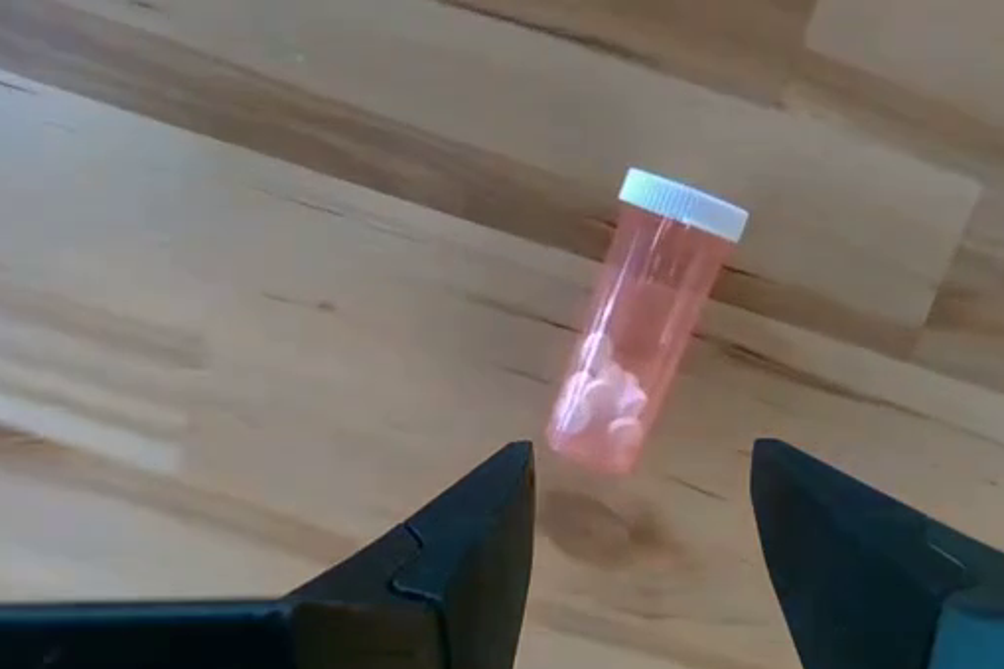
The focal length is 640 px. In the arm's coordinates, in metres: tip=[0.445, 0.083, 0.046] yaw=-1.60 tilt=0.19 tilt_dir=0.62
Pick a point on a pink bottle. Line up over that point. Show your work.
Pink bottle: pixel (638, 324)
Where the gripper would land: (658, 400)
Offset right in the image ≈ -0.004 m
Offset up in the image ≈ 0.017 m
Image right, in the arm's axes = (cos(yaw), sin(yaw)) = (cos(-1.60), sin(-1.60)) = (-0.029, -1.000)
Image up, in the arm's axes = (-sin(yaw), cos(yaw)) = (1.000, -0.029)
Move = offset right · image right + offset up · image up = -0.004 · (-0.029, -1.000) + 0.017 · (1.000, -0.029) = (0.017, 0.004) m
Goal = tip + move = (0.445, 0.083) + (0.017, 0.004) = (0.462, 0.087) m
Distance to move = √(0.017² + 0.004²) = 0.017 m
Lined up before the move (within 0.02 m)? 0.017 < 0.02, so yes
